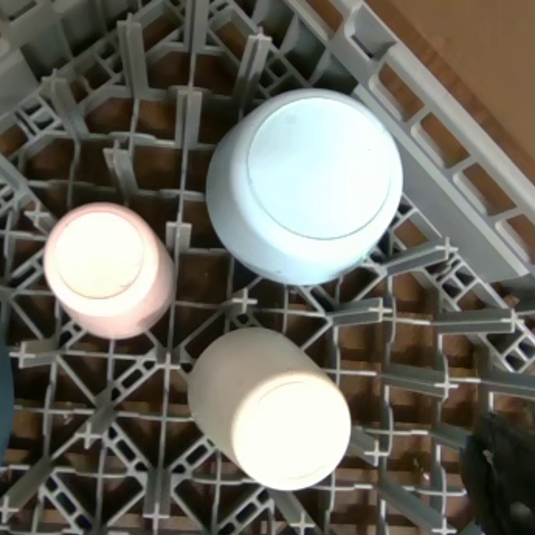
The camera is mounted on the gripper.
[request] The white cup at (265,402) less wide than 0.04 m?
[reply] No
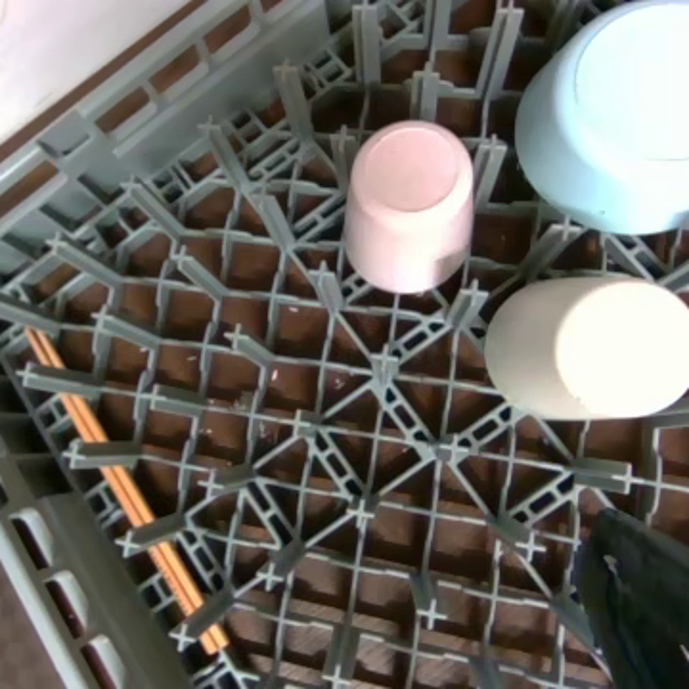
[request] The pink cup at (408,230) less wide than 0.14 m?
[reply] Yes
